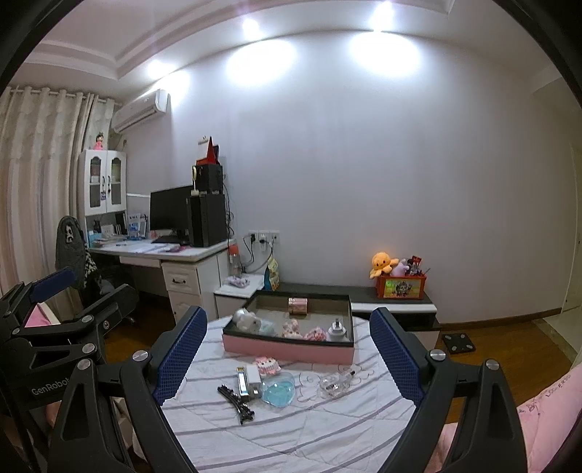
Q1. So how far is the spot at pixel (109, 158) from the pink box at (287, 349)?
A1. Taking depth into account, the spot at pixel (109, 158) and the pink box at (287, 349) are 2.52 m apart.

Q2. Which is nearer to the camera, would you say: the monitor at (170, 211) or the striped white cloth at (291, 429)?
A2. Looking at the monitor at (170, 211) and the striped white cloth at (291, 429), the camera sits closer to the striped white cloth.

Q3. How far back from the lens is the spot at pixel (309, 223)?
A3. The spot at pixel (309, 223) appears at a camera distance of 1.53 m.

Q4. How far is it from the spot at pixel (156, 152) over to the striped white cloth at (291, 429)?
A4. The striped white cloth at (291, 429) lies at a distance from the spot at pixel (156, 152) of about 2.30 m.

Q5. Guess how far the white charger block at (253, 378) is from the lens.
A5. The distance between the lens and the white charger block at (253, 378) is 0.32 m.

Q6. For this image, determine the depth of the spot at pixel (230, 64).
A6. Measured from the camera, the spot at pixel (230, 64) is 1.42 m away.

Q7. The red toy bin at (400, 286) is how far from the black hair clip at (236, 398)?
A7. Taking depth into account, the black hair clip at (236, 398) and the red toy bin at (400, 286) are 1.24 m apart.

